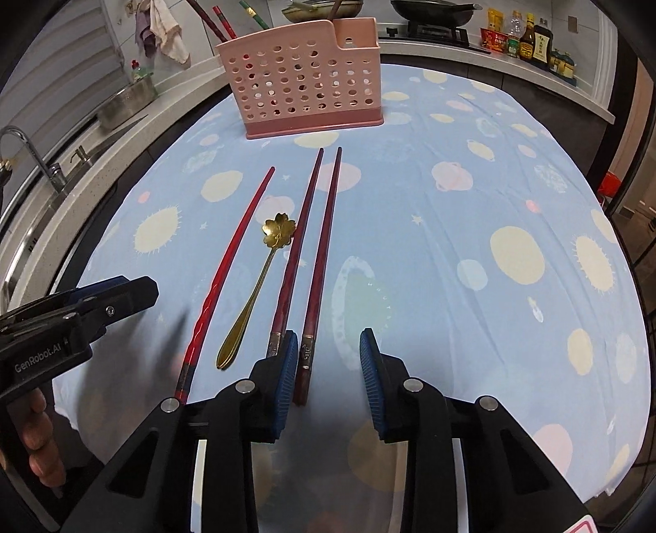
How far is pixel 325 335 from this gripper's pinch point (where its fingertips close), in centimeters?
1.7

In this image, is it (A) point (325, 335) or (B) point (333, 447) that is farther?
(A) point (325, 335)

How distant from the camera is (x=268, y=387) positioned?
0.253 feet

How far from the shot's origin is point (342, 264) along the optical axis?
17.0cm

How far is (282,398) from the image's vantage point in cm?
7.9

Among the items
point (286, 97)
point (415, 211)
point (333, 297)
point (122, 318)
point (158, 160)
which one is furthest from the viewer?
point (158, 160)

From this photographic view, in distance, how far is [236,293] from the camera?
6.66 inches

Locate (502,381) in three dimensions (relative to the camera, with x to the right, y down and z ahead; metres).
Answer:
(0.100, 0.061, 0.114)

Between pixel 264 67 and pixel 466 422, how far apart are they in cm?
33.9

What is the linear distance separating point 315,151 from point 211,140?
0.621 feet

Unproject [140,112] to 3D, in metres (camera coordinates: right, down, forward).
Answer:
(-0.597, -0.513, 0.503)

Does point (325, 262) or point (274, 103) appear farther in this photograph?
point (274, 103)

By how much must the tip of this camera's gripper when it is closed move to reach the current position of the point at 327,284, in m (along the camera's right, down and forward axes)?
(-0.002, -0.031, 0.034)

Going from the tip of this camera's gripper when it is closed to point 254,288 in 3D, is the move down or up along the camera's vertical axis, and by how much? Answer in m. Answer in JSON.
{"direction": "up", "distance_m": 0.028}

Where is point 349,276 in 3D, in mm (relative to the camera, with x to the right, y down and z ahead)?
(13, 1, 165)

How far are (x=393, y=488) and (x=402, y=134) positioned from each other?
320mm

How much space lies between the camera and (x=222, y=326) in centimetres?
15.7

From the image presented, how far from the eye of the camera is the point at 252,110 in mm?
261

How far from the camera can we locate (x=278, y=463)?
10.8cm

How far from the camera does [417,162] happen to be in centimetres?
22.2

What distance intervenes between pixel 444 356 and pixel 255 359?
4.36 inches

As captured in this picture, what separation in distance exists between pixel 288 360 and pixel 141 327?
0.155 m

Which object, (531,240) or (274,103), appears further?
(274,103)

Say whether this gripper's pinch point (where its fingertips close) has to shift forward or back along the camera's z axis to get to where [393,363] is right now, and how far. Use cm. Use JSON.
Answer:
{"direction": "back", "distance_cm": 3.0}

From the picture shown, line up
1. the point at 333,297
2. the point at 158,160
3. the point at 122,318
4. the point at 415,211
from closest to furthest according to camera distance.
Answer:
the point at 122,318 → the point at 333,297 → the point at 415,211 → the point at 158,160

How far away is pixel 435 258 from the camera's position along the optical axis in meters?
0.163

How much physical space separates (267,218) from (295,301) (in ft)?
0.272
